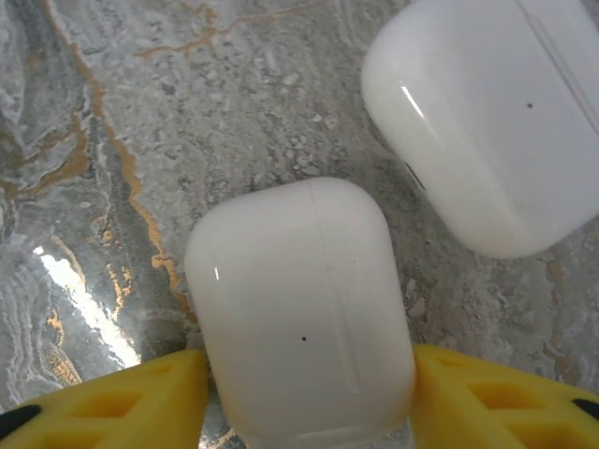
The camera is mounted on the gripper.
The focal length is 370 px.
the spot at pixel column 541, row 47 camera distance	70 mm
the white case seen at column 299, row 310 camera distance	72 mm
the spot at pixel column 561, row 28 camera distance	70 mm
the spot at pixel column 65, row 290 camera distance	90 mm
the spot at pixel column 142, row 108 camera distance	86 mm
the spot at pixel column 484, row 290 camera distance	95 mm
